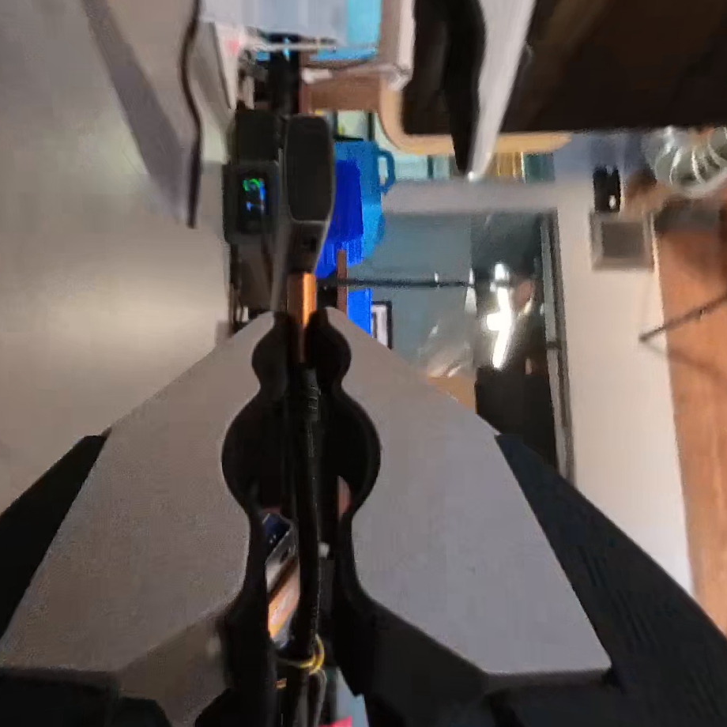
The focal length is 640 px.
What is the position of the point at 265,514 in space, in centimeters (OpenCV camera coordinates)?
(-2.9, 4.3, 17.8)

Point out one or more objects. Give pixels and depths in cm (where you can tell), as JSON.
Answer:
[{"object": "dark grey hub", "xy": [304, 174], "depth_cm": 11.5}, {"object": "black braided USB cable", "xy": [310, 479]}]

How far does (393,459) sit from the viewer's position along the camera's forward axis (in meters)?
0.093

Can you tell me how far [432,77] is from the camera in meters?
0.626

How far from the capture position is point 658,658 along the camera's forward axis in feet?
0.224

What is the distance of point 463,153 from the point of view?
162mm

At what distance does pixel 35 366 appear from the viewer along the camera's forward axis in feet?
0.599

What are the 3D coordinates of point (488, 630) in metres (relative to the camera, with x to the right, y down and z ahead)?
(0.013, 0.029, 0.069)

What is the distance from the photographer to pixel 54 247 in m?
0.197

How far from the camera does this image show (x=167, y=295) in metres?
0.357

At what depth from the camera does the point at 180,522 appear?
0.079m
